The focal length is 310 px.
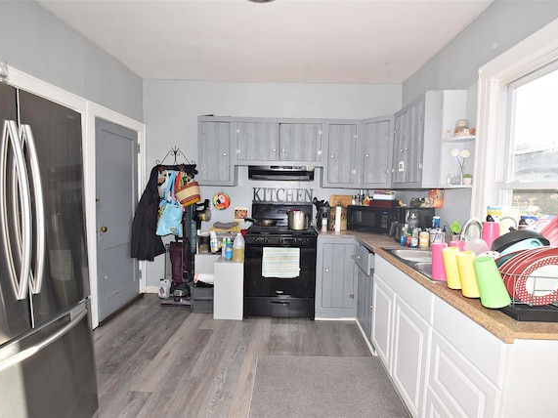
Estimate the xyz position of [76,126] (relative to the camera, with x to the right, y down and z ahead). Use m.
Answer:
(-1.01, -0.41, 1.56)

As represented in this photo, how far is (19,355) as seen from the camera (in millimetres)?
1183

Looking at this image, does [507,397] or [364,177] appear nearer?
[507,397]

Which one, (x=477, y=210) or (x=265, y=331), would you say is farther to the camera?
(x=265, y=331)

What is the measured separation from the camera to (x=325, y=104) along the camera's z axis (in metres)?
3.73

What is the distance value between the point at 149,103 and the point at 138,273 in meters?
2.08

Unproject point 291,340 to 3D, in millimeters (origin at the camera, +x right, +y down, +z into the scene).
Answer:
(116, 1178, 2760)

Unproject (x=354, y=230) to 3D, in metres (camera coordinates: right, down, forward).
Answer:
(0.83, 0.24, 3.40)

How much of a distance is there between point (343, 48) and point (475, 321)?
2.50m

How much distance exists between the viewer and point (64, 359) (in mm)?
1428

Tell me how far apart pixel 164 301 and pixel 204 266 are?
0.64 meters

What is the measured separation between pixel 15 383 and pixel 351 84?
3.81 metres

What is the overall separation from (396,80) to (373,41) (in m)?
1.11

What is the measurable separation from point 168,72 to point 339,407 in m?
3.61

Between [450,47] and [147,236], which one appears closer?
[450,47]

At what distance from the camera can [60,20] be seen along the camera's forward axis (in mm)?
2435

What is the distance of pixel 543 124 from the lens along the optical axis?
1.76 m

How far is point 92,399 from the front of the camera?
1.64 m

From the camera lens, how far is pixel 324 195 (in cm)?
381

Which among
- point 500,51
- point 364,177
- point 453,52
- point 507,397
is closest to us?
point 507,397

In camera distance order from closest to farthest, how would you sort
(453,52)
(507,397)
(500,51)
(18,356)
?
1. (507,397)
2. (18,356)
3. (500,51)
4. (453,52)

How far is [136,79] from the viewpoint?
360cm

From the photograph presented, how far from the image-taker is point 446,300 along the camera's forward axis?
1.32 meters
